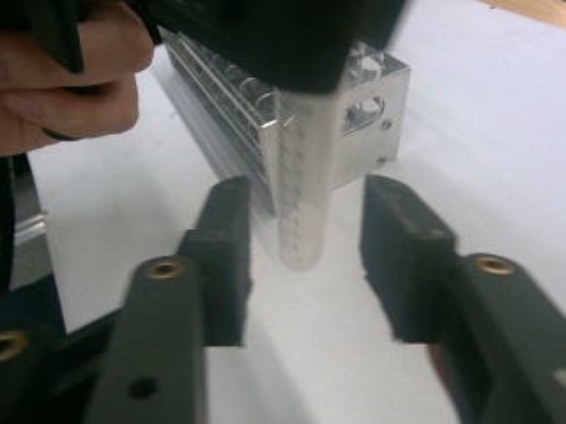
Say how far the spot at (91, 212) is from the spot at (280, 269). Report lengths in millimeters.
~156 mm
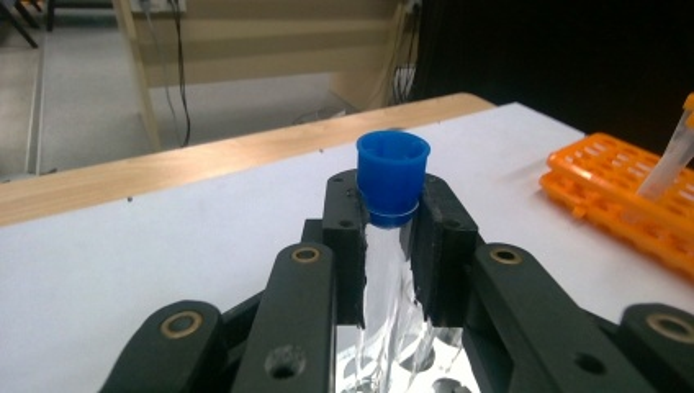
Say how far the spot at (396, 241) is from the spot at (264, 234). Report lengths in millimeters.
~214 mm
